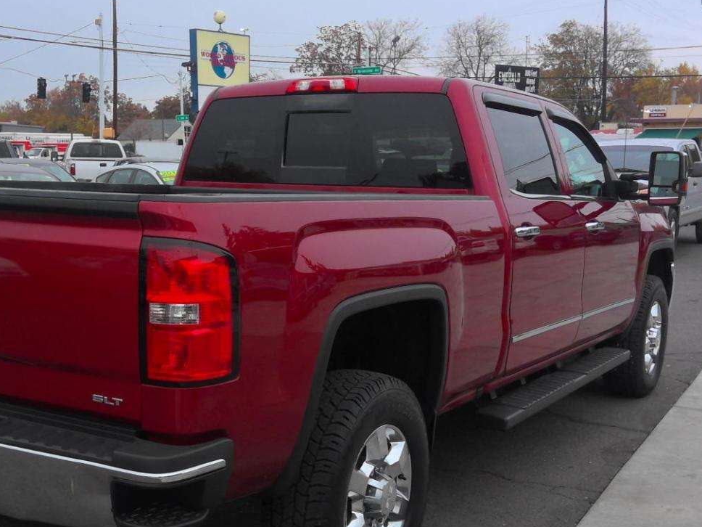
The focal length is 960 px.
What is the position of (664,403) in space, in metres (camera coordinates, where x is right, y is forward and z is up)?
(2.17, 6.86, -0.98)

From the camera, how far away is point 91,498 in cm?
262

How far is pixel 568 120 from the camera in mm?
5689

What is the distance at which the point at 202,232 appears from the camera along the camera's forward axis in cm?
267

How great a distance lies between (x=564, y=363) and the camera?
18.7 ft

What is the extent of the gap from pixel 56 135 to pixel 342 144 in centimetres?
4222

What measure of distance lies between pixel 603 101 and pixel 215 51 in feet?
112

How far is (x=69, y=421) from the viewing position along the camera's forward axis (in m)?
2.83

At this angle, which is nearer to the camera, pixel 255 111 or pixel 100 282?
pixel 100 282

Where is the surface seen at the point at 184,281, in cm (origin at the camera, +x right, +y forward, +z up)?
(-46, 264, -5)

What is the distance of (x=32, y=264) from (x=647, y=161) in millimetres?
14226

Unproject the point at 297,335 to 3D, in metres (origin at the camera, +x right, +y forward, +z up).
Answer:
(-0.17, 2.97, -0.22)

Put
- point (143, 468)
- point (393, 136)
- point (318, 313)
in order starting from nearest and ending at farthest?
point (143, 468), point (318, 313), point (393, 136)

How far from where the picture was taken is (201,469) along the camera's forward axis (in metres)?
2.65

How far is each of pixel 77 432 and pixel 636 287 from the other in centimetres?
442

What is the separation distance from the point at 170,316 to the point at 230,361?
0.74 ft

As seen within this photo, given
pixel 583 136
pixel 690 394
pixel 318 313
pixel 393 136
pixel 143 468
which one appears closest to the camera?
pixel 143 468

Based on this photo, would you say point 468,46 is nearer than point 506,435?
No

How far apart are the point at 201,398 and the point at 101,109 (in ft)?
159

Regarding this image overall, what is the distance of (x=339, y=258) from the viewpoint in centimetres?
316

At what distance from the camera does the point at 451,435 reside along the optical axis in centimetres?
592

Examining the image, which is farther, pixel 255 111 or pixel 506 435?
pixel 506 435

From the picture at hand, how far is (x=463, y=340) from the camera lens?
3.97m
